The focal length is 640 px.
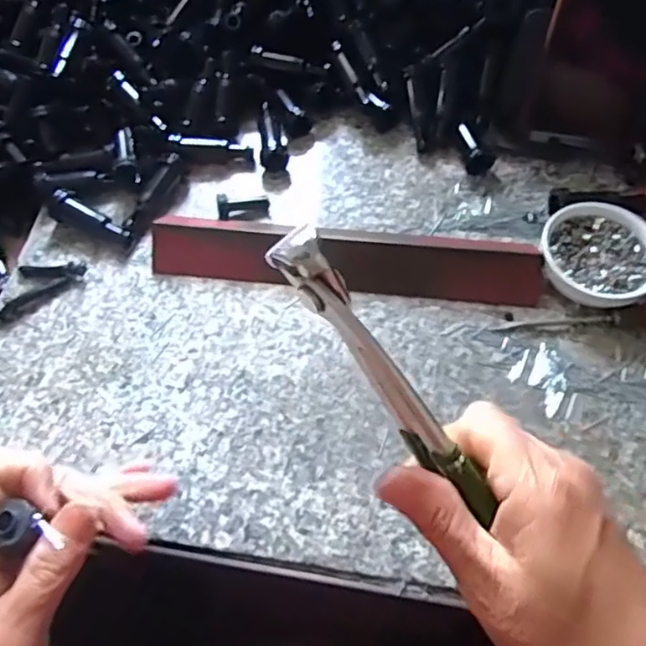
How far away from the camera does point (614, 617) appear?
24.0cm

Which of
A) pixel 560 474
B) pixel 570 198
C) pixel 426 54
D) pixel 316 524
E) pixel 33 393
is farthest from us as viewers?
pixel 426 54

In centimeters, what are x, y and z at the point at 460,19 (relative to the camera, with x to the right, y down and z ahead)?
(11.0, -24.5, 49.1)

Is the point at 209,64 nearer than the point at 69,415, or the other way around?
the point at 69,415

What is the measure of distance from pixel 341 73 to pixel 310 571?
0.361 meters

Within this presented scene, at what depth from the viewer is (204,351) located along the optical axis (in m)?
0.418

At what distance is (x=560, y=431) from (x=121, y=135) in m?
0.369

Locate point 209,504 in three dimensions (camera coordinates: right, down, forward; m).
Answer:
(-0.065, 0.099, 0.374)

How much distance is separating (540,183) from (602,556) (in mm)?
307

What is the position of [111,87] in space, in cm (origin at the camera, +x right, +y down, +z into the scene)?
(-17.0, -18.9, 48.0)

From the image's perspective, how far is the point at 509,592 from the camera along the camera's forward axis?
0.248m

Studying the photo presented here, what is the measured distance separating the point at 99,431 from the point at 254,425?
0.095 m

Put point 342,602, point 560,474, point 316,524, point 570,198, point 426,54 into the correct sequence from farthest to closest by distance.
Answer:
point 342,602
point 426,54
point 570,198
point 316,524
point 560,474

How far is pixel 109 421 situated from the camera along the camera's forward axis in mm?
397

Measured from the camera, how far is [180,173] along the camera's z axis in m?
0.478

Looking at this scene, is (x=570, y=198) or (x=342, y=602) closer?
(x=570, y=198)

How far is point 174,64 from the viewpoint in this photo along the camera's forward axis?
19.33 inches

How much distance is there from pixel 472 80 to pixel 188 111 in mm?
229

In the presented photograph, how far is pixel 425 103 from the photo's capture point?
0.483 metres

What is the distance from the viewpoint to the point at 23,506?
0.892ft

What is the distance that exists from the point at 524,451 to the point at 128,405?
0.801 feet

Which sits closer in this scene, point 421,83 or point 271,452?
point 271,452

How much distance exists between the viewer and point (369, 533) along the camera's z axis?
14.46 inches
